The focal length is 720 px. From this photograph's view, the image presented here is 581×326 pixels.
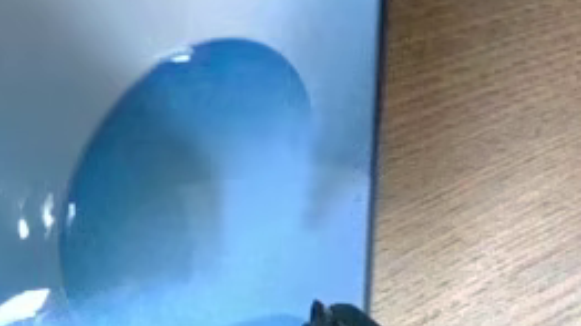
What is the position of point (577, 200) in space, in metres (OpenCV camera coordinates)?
(0.069, 0.008, 0.198)

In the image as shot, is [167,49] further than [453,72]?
No

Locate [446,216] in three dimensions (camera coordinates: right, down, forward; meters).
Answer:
(0.032, 0.011, 0.163)

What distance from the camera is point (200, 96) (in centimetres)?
9.4

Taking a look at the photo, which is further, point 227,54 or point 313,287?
point 313,287

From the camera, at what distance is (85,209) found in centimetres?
8.9

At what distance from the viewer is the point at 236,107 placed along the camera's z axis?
9.8 centimetres

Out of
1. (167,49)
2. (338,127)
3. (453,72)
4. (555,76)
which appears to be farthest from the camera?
(555,76)

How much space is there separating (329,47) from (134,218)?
0.04 meters

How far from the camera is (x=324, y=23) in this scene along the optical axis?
103 mm

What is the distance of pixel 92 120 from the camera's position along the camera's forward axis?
0.279 ft

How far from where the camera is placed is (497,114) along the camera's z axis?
0.526 ft

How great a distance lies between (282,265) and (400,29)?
0.151 ft

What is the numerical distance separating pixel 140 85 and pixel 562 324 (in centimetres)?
17.1

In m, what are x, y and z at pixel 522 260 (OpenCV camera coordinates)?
(0.054, 0.023, 0.193)

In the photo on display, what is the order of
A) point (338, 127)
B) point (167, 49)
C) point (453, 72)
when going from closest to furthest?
point (167, 49) → point (338, 127) → point (453, 72)

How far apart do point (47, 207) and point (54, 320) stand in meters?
0.02

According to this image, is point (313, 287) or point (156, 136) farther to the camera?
point (313, 287)

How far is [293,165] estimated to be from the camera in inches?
4.32

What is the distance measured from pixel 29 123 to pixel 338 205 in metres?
0.06

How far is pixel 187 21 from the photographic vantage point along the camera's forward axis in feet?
0.29

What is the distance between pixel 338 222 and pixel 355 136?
15 mm

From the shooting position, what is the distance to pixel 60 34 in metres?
0.08
